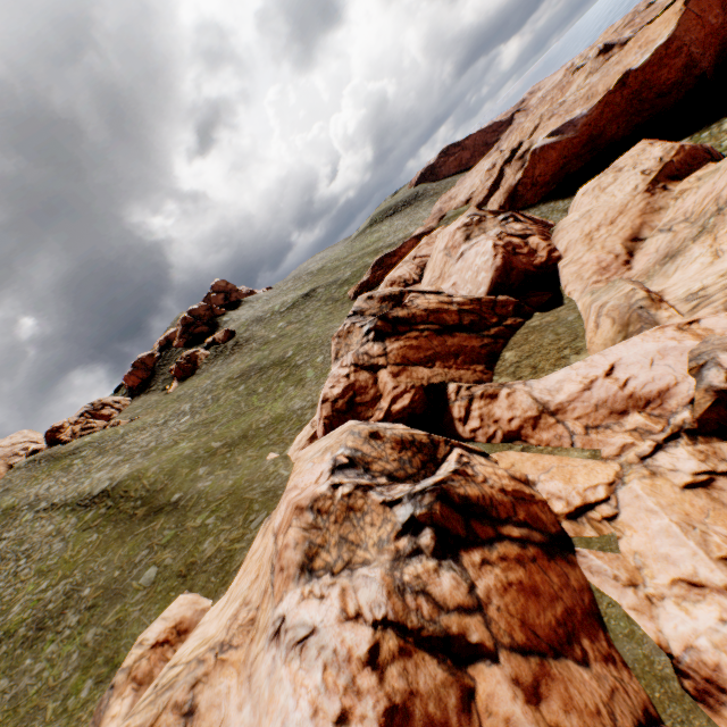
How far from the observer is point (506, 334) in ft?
82.1

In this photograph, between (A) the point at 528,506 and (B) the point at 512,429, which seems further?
(B) the point at 512,429

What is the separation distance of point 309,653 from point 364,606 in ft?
5.61

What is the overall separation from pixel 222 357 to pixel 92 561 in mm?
35752

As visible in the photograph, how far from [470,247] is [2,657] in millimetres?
43547

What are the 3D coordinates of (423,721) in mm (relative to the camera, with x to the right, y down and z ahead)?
(1268, 7622, 7730)

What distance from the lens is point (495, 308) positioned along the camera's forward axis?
26359 millimetres

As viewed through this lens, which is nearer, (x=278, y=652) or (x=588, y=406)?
(x=278, y=652)

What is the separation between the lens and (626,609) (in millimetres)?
10906

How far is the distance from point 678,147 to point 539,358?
67.7 ft

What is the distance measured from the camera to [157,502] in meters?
29.5

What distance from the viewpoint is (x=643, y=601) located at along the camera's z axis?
10.7 m

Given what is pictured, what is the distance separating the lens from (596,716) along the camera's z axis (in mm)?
8156

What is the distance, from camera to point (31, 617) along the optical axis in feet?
80.0

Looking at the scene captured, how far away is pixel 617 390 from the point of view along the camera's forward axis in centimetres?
1563

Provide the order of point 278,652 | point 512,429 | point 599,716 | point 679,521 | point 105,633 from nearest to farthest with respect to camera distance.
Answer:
point 599,716
point 278,652
point 679,521
point 512,429
point 105,633

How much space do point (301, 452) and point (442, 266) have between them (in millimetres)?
25244

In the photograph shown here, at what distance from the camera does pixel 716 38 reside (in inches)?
1569

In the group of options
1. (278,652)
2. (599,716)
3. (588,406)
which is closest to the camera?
(599,716)

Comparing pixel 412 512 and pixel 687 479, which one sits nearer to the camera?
pixel 412 512

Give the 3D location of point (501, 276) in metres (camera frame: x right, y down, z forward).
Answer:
(10.54, -6.64, 27.77)

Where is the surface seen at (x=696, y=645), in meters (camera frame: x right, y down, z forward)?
(8.38, 7.09, 9.13)

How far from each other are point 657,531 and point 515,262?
21.1 meters
